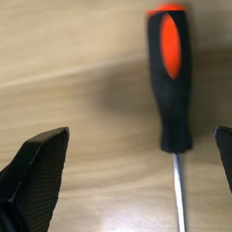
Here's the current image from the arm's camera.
Find the depth of the screwdriver at column 169, row 88. [cm]
=> approximately 12.3 cm
How far from the camera would you say the surface at column 108, row 79 is in cm?
=> approximately 14.8 cm
What's the camera depth reading for the surface at column 143, row 139 in cm?
=> approximately 14.1 cm
What distance is the surface at column 84, row 62 from the camera at in cm?
=> approximately 15.3 cm
Can you tell how far the surface at column 183, row 224 is from the camera in cm?
=> approximately 13.4 cm
Can you tell how far the surface at column 125, row 139 is from the camera in cm?
=> approximately 14.4 cm
What distance separates the surface at column 190, row 11 from the screwdriver at column 169, row 88 in cm?
=> approximately 5.8 cm
Judging from the image, how far is the surface at column 143, row 139 from the surface at column 84, row 62 in cm?
=> approximately 6.8 cm
